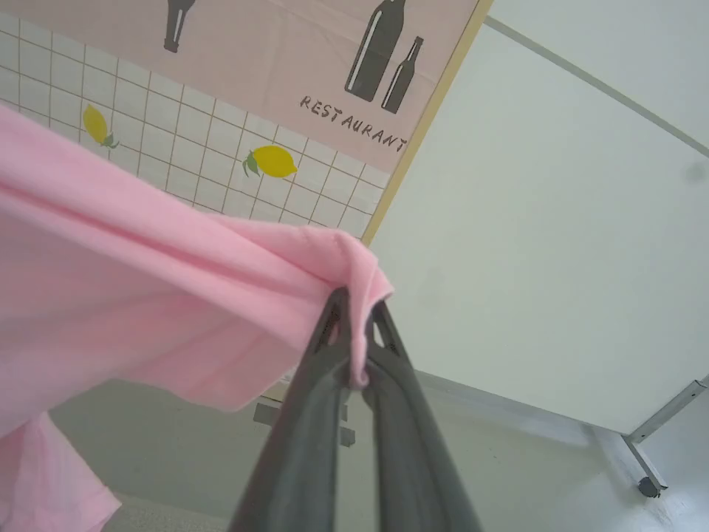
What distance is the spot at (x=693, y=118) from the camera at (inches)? 28.8 inches
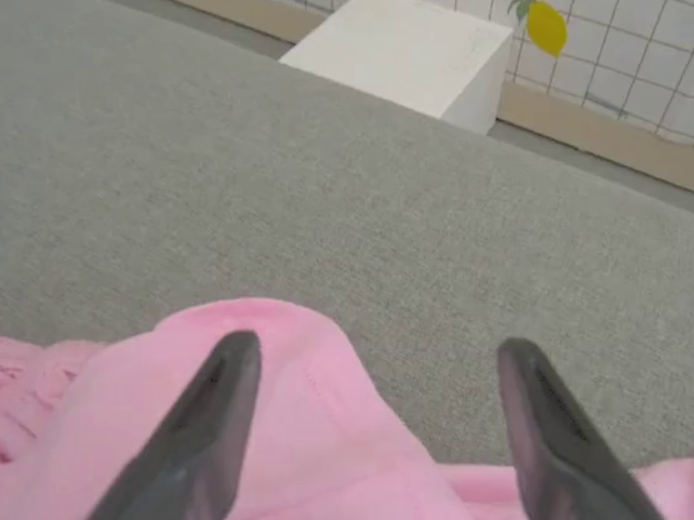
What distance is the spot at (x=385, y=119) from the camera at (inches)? 14.2 inches
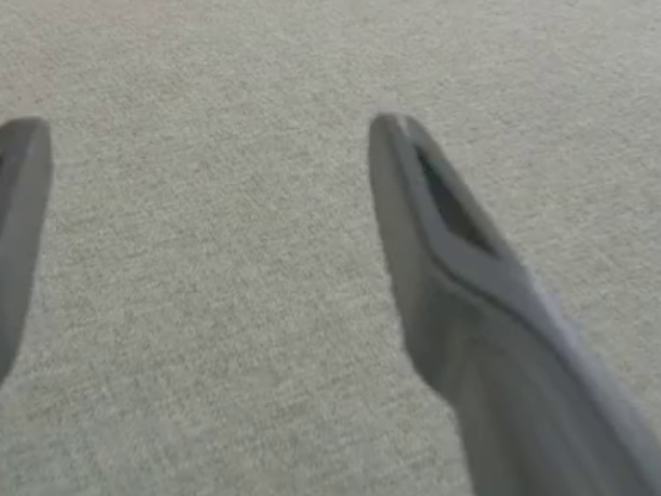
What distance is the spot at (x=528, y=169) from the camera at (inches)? 10.3 inches
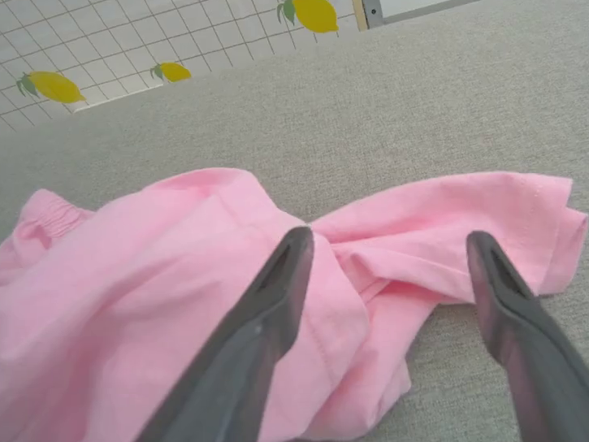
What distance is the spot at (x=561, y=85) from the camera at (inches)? 9.3 inches
